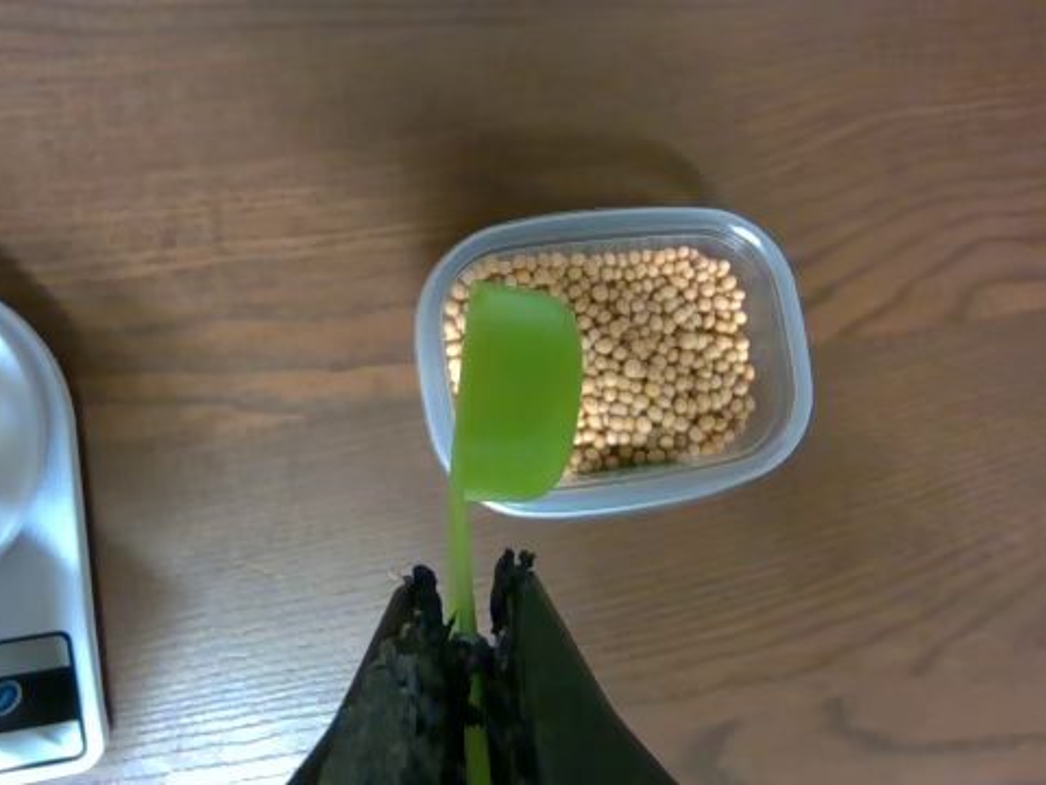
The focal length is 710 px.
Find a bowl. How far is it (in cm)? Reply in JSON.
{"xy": [613, 491], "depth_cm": 27.8}
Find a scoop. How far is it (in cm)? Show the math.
Pixel: (521, 371)
Edges: (452, 456), (562, 469)
Apparent size = sqrt((562 - 452)**2 + (469 - 456)**2) = 111 px
Actual size ~ 1.9 cm
Distance from the camera = focal length * actual size / apparent size = 710 * 1.9 / 111 = 12.2 cm
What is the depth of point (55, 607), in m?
0.293
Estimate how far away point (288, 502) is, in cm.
33.1
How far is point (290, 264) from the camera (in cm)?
34.2
